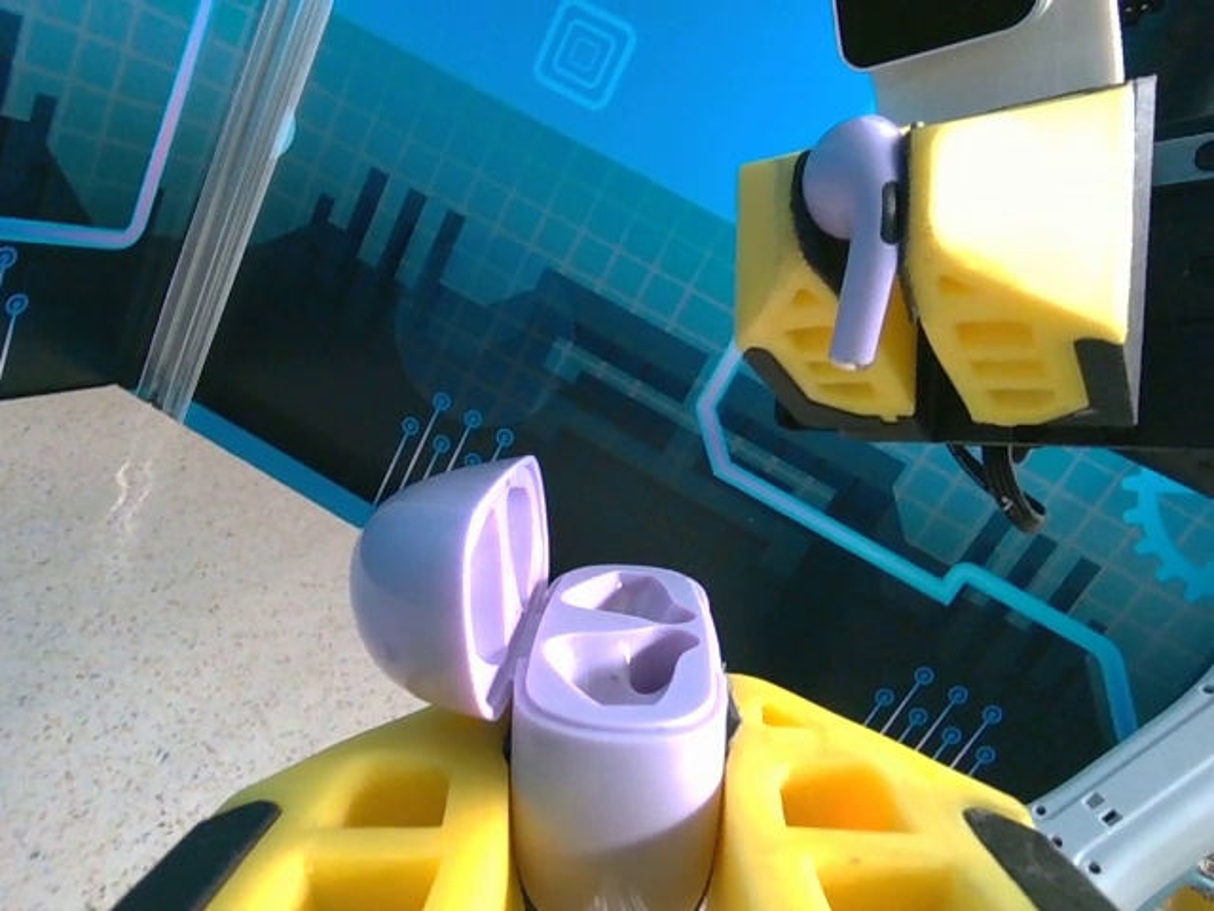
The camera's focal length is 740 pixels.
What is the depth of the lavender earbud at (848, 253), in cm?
9.5
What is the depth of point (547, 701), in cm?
6.5
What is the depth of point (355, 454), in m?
0.769
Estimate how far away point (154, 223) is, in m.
0.672
